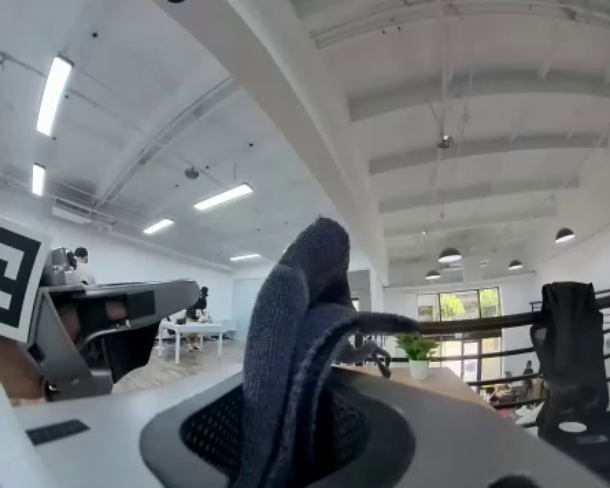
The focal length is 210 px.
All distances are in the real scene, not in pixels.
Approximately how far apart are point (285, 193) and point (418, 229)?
12.163 feet

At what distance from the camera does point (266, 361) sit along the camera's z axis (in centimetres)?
6.9

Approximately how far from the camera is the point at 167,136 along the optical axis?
2426 millimetres

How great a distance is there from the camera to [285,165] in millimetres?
3628

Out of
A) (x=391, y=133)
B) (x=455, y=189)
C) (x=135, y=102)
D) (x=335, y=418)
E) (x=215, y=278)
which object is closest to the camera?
(x=335, y=418)

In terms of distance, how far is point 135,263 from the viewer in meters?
4.51

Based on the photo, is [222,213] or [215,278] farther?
[215,278]

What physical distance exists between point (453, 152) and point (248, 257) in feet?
18.84

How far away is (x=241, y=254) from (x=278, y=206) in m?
2.38

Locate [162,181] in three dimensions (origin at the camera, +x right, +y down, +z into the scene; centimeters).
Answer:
(-276.7, -129.3, 347.8)

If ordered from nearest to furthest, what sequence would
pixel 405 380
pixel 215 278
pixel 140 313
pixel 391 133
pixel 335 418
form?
pixel 335 418 → pixel 140 313 → pixel 405 380 → pixel 391 133 → pixel 215 278

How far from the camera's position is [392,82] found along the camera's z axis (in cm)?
219.6

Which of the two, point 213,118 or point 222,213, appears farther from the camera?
point 222,213

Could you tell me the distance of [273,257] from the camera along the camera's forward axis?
249.46 inches

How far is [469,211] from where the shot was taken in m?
4.59

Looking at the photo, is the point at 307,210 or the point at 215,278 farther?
the point at 215,278

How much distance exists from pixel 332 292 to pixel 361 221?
251.7 cm

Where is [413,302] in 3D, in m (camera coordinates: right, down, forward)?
(3.414, 1.757, 6.057)

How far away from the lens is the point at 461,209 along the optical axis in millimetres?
4532

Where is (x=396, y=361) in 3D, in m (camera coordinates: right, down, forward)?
(0.621, 0.752, 1.202)

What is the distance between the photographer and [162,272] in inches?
202.61

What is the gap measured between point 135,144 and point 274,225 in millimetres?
3878

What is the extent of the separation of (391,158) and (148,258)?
636.6cm
